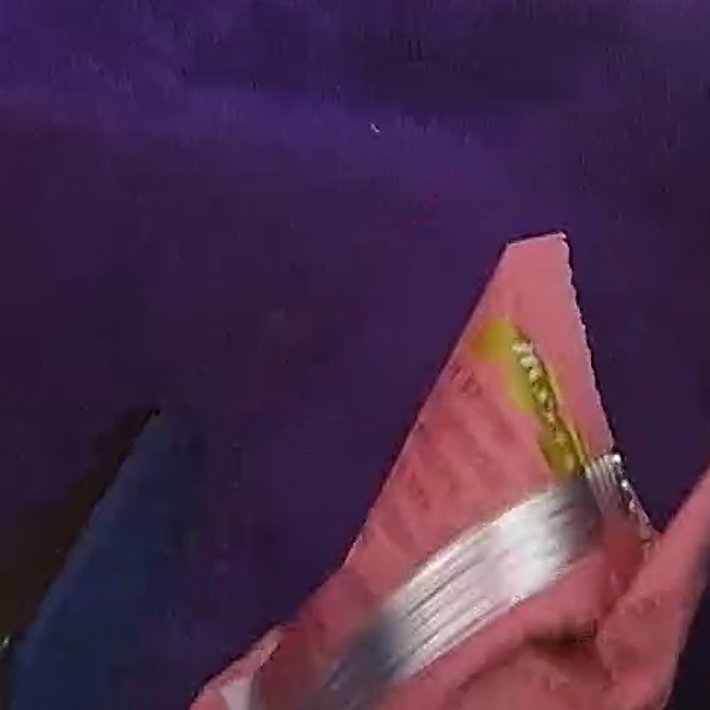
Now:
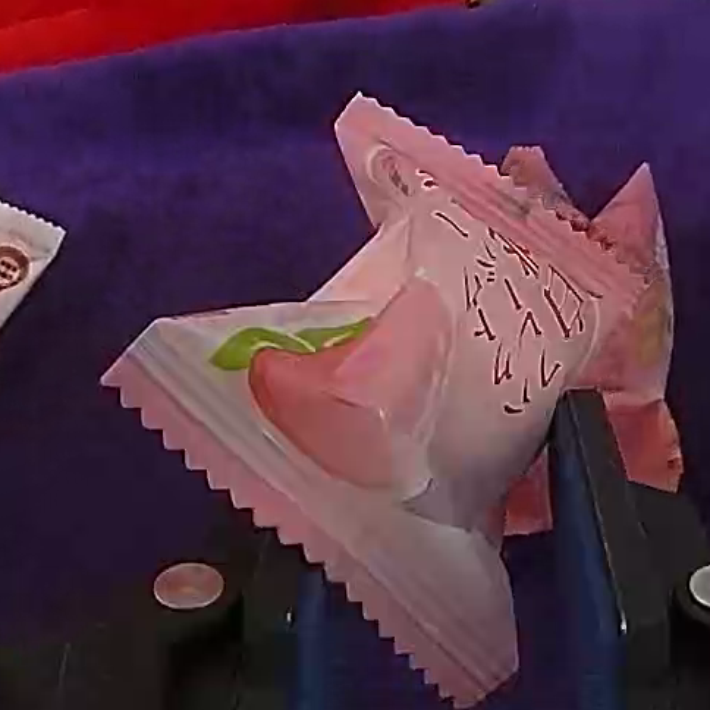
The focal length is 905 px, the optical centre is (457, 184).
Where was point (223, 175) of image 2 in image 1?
[108, 141]
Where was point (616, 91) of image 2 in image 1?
[674, 139]
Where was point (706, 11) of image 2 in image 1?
out of view
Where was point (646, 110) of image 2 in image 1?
out of view
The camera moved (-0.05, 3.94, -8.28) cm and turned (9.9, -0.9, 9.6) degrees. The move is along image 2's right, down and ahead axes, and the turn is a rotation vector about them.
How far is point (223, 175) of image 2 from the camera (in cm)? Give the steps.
Same point in image 1: (108, 141)
Lens distortion: too large to triangulate
Depth by eye ~ 27.4 cm
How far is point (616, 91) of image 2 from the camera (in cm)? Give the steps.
Same point in image 1: (674, 139)
Lens distortion: small
With the camera's turn undone = (674, 139) rotated by (-9.9, 0.9, -9.6) degrees = (692, 258)
Disparity in y = 258 - 91 = 167 px
Pixels from centre = 258 - 184 = 74 px
Depth = (focal length * move down - pixels from centre * move ahead) / disparity = (905 * 3.94 - 74 * (-8.28)) / 167 = (3565.7 - (-612.72)) / 167 = 4178.42 / 167 = 25.0 cm
